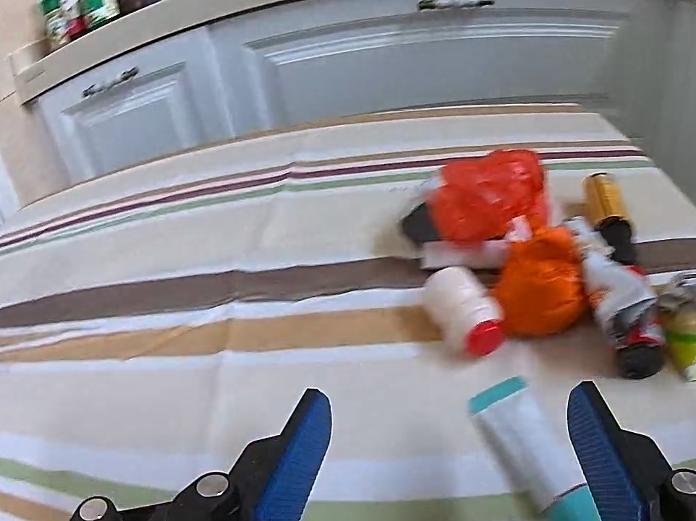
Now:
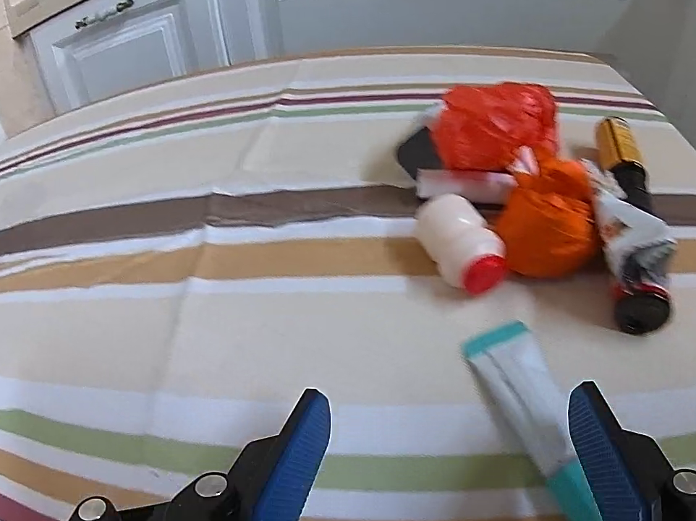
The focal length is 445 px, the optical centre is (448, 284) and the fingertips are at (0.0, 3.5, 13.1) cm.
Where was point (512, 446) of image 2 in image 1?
[513, 486]
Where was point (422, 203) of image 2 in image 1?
[426, 274]
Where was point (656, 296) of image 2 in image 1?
[647, 345]
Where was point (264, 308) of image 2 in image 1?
[290, 376]
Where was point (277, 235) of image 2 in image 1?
[297, 309]
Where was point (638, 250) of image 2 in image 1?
[623, 310]
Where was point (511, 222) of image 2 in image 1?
[509, 286]
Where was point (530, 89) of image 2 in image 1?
[519, 157]
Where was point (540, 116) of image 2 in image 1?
[530, 182]
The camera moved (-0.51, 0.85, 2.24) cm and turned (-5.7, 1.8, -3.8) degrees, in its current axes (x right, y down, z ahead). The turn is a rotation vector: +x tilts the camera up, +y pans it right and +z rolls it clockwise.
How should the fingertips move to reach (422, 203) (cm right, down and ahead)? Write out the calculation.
In image 1: (426, 274)
Lens distortion: too large to triangulate
Estimated depth ≈ 21.2 cm
Right of the camera = (x - centre x) × depth / focal length = (422 - 448) × 21.2 / 445 = -1.2 cm
Down from the camera = (y - centre y) × depth / focal length = (203 - 284) × 21.2 / 445 = -3.9 cm
Offset = (right, down, depth) - fingertips = (-1.2, -3.9, 21.2) - (0.0, 3.5, 13.1) = (-1.2, -7.4, 8.1) cm
Would closing now pinch that exact spot? no
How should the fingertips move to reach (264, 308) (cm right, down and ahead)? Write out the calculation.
In image 1: (290, 376)
Lens distortion: too large to triangulate
Estimated depth ≈ 16.7 cm
Right of the camera ≈ -7.4 cm
Down from the camera ≈ 0.9 cm
Offset = (right, down, depth) - fingertips = (-7.4, 0.9, 16.7) - (0.0, 3.5, 13.1) = (-7.4, -2.6, 3.6) cm
Would closing now pinch that exact spot? no
